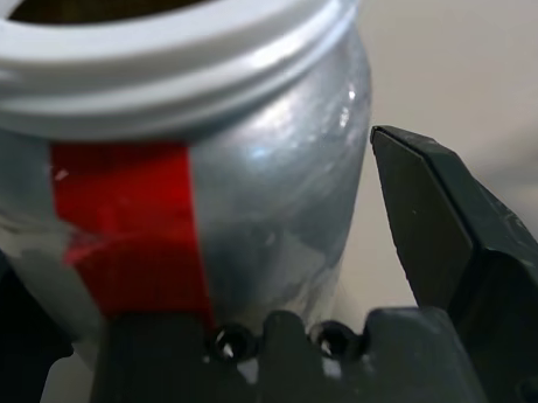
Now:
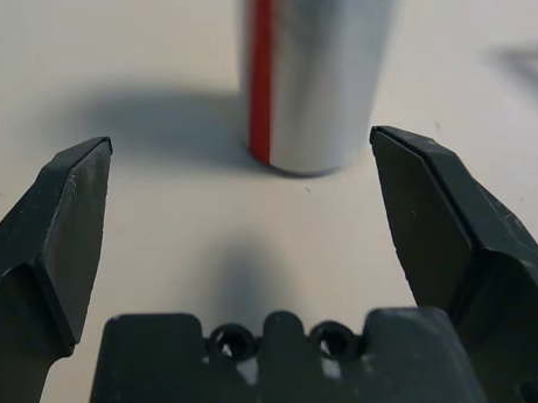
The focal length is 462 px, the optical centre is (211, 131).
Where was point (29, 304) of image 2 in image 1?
on the gripper
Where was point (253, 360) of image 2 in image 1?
on the gripper
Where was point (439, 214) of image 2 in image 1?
on the gripper
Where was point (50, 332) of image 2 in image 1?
on the gripper
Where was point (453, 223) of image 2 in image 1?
on the gripper
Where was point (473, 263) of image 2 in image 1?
on the gripper
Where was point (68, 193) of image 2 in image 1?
on the gripper
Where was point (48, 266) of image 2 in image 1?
on the gripper
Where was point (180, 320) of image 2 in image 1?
on the gripper
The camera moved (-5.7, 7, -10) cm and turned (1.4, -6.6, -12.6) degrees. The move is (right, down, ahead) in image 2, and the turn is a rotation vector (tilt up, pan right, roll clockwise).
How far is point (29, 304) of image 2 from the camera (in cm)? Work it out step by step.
In image 1: it moves with the camera, so can't triangulate
Estimated depth ≈ 7.9 cm
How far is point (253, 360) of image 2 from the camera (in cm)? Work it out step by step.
In image 1: it moves with the camera, so can't triangulate
Estimated depth ≈ 5.9 cm
